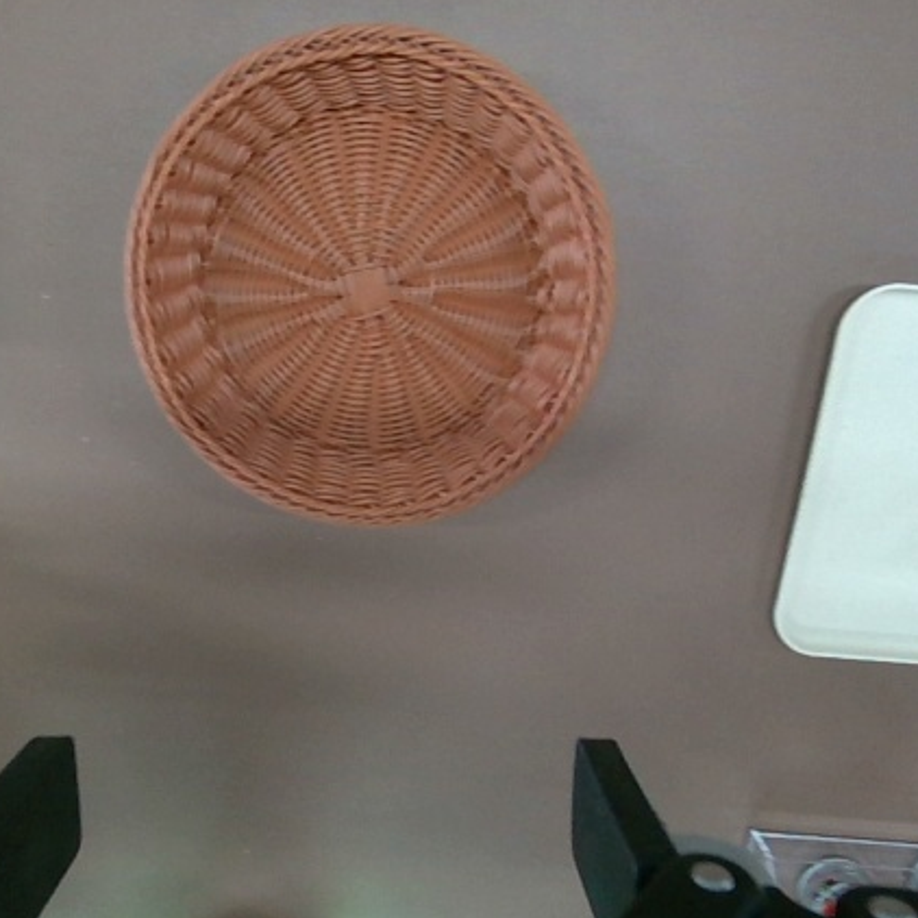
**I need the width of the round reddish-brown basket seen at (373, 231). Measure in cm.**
roughly 29.0 centimeters

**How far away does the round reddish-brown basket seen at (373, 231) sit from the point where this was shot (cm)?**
roughly 54.4 centimeters

